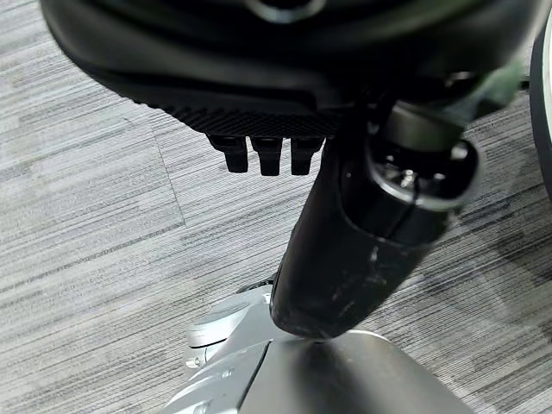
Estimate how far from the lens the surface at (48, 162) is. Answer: The surface at (48, 162) sits about 25.4 in away.
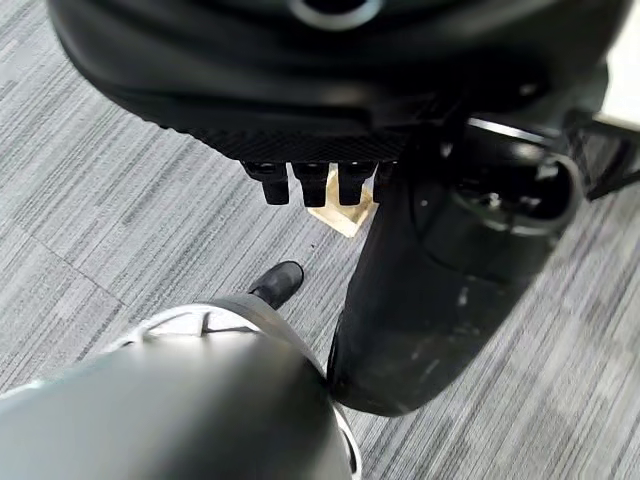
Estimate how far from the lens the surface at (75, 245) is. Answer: The surface at (75, 245) sits about 23.3 in away.
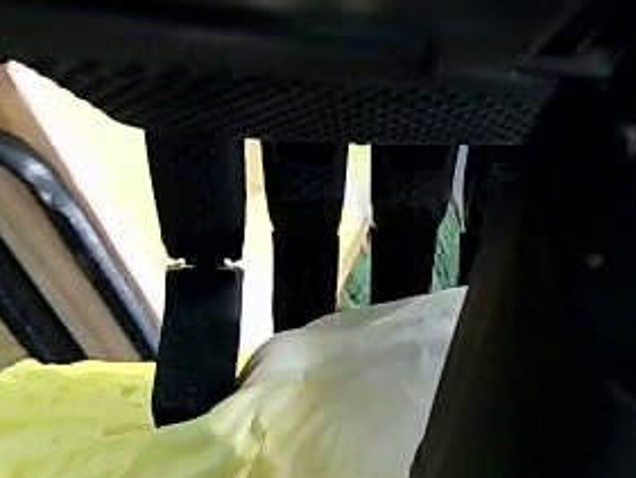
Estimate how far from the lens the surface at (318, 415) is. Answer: The surface at (318, 415) sits about 4.4 in away.
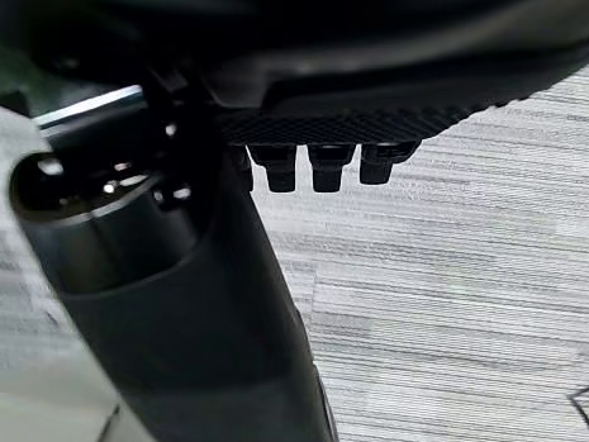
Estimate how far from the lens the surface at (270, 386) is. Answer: The surface at (270, 386) sits about 2.6 in away.
